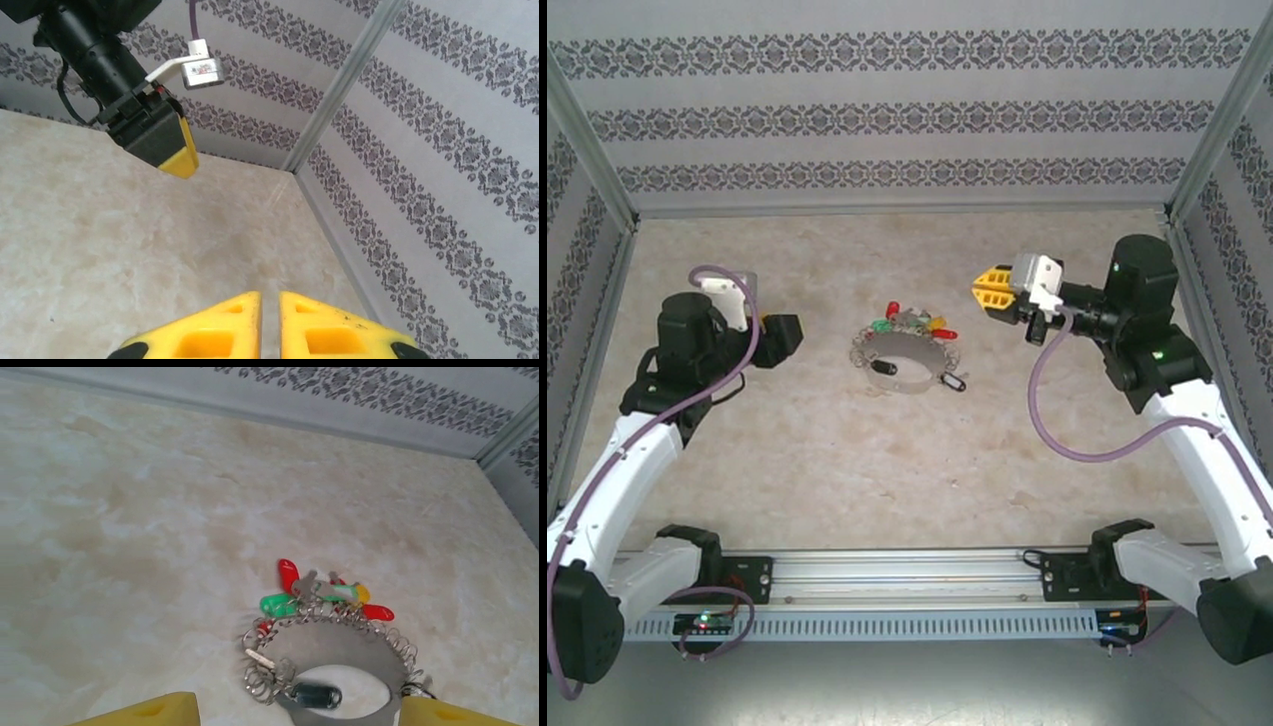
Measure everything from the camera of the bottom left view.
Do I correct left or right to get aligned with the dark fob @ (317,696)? right
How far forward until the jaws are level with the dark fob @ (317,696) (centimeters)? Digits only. 18.9
